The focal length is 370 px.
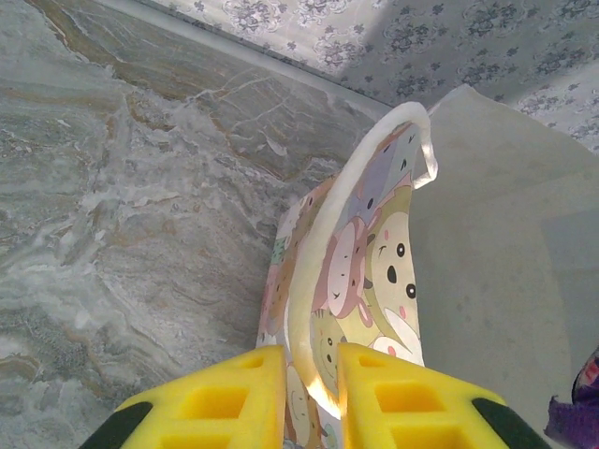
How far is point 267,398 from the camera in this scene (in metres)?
0.065

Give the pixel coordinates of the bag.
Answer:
(374,271)

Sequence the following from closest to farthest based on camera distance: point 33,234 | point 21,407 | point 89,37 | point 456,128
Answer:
point 456,128
point 21,407
point 33,234
point 89,37

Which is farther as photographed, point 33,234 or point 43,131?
point 43,131

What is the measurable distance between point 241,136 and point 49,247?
0.716 feet

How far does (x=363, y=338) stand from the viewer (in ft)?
0.429

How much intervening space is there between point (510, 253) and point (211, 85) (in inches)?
13.69

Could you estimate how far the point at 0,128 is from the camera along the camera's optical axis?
12.65 inches

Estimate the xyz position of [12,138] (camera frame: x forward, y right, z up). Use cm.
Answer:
(32.3, -26.0, 7.7)

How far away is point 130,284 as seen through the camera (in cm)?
33.7

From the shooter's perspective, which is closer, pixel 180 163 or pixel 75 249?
pixel 75 249

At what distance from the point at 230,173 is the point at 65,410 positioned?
260 millimetres

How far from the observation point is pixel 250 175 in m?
0.413

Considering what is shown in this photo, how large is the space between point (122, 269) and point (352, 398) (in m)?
0.324

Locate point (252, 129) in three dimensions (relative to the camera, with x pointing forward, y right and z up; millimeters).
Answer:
(427, -60, 111)

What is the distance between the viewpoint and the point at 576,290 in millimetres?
220

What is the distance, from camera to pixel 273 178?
16.70 inches

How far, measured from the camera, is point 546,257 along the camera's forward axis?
9.33 inches
